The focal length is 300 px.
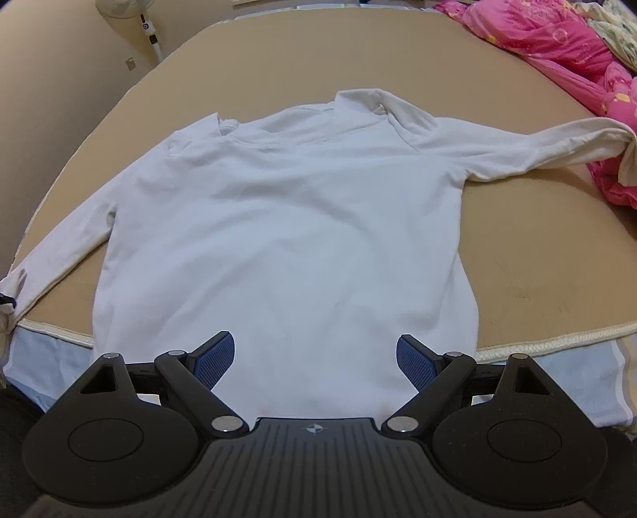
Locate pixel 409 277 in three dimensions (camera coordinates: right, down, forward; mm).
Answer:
(90, 7, 284)

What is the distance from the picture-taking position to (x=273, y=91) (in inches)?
21.08

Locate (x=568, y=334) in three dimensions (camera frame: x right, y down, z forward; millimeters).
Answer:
(282, 72, 240)

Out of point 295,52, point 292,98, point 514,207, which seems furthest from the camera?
point 295,52

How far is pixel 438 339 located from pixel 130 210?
41.1 cm

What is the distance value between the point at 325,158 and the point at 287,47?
0.608 metres

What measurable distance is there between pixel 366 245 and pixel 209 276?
0.170 metres

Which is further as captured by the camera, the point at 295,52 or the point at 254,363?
the point at 295,52

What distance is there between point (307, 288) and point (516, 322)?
0.732ft

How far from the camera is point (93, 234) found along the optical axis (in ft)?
1.150

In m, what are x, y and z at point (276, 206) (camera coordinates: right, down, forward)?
(-0.049, -0.075, 0.346)

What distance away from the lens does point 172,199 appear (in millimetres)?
365

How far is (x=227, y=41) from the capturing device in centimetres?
82.2

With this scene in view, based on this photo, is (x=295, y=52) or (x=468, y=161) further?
(x=295, y=52)

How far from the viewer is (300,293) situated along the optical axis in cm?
28.7

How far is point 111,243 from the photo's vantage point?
32.9 cm

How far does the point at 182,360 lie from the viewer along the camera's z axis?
9.3cm

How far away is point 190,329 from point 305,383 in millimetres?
129

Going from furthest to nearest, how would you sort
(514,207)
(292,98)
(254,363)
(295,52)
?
(295,52) > (292,98) > (514,207) > (254,363)

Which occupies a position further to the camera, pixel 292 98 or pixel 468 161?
pixel 292 98

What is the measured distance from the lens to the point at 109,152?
514 millimetres

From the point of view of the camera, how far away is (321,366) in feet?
0.828

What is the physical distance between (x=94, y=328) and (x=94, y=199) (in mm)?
239
